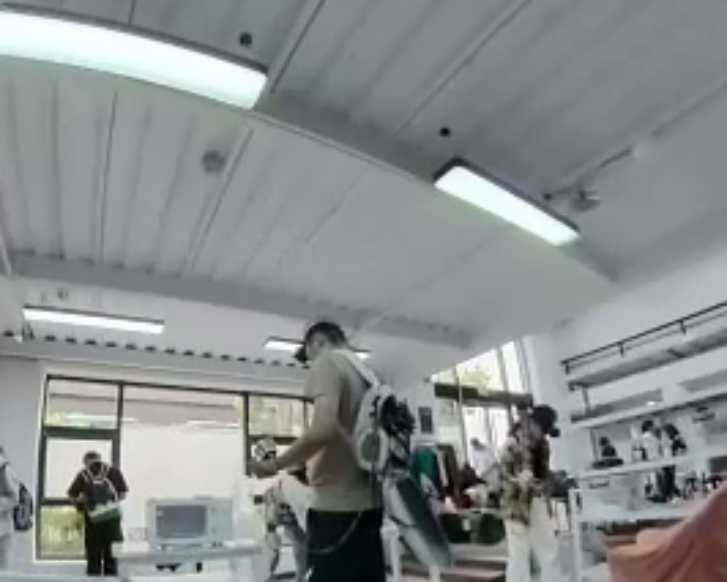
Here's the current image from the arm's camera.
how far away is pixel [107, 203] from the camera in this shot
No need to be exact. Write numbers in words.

Two hundred fifty-seven centimetres

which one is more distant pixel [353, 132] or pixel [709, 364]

Pixel [709, 364]

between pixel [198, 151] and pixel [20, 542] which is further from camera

Pixel [20, 542]

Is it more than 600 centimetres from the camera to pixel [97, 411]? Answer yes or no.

No

